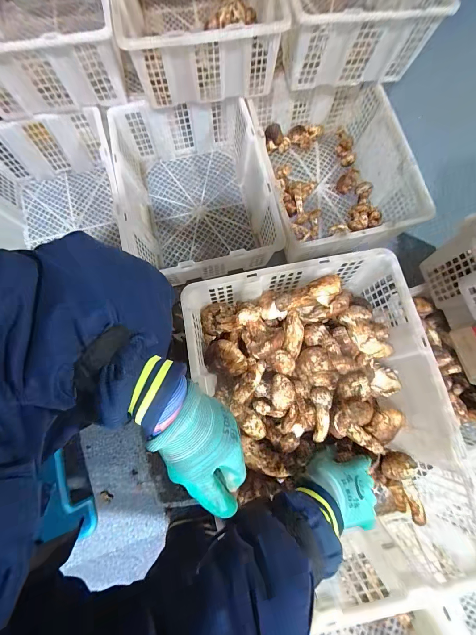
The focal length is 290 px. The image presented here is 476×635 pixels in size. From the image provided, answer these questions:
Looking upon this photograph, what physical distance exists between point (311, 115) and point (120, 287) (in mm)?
810

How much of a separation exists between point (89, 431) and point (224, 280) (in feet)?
1.748

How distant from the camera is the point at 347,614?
0.356m

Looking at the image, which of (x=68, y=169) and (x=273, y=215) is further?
(x=68, y=169)

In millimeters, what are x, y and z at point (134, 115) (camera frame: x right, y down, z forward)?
(-264, -513, 728)

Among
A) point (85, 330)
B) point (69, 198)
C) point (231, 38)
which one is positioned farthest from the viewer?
point (69, 198)

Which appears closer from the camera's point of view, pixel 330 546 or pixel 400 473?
pixel 330 546

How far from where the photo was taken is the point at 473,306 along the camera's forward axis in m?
0.429

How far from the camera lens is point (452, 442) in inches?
15.57

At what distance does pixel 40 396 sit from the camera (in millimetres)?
239

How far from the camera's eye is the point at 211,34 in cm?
55.6

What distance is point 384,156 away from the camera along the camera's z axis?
758 mm

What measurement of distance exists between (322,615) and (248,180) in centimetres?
88.5

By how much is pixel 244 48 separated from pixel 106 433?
90.7 centimetres

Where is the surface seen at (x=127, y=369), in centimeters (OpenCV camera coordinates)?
(-8.9, 4.2, 23.0)

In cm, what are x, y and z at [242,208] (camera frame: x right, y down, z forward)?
(1.2, -31.4, 82.7)

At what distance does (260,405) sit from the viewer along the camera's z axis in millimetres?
492

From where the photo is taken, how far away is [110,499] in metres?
0.674

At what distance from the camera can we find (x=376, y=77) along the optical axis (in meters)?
0.707

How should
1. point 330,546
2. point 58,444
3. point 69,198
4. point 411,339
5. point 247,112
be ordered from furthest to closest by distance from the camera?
point 69,198 → point 247,112 → point 411,339 → point 58,444 → point 330,546

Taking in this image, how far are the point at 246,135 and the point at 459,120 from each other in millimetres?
735

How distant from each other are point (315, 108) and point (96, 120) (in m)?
0.599
